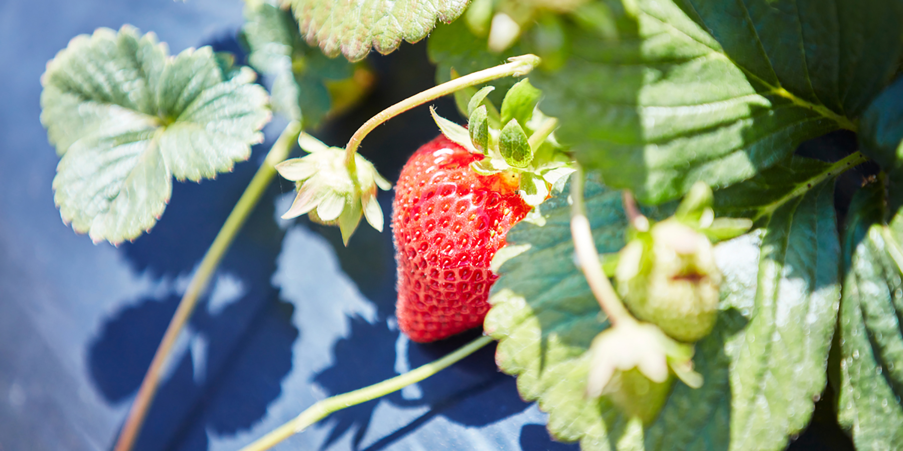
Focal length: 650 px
Tell me how far into the scene the red strawberry at (448, 239) sits, measured from the camera. Reply in plain English. The camera sees the red strawberry at (448, 239) at a depth of 13 cm.
Tell me how far into the scene the curved stem at (439, 92) sits, measured from the camera. Reply in plain English. The camera sees the curved stem at (439, 92) at a depth of 12 cm.
Tell me how far into the scene point (482, 133) sits, measured from the camera. Reply in plain English. The camera sees point (482, 133) at a depth of 12 cm.
Tell me how far into the scene point (457, 371) sits, measured from the camera. Reply in plain English. The camera sees point (457, 371) at a depth of 15 cm.
Tell me how far into the scene point (226, 280) sits, measured from the camera. Reply in plain English. The camera sees point (226, 280) at a depth of 19 cm.
Tell me how far into the scene point (622, 354) sits, measured from the camera. Reply in plain English. The camera sees point (622, 354) at a depth of 8 cm.
Now find how far point (622, 354) is from the red strawberry at (448, 239). Reply in plain English. In the real scene, the red strawberry at (448, 239) and point (622, 354) are separated by 5 cm, point to point.
Straight-line distance, point (457, 371) to the curved stem at (439, 92)? Reply in plain English. The segment joining point (457, 371) and the curved stem at (439, 92) has a length of 7 cm.
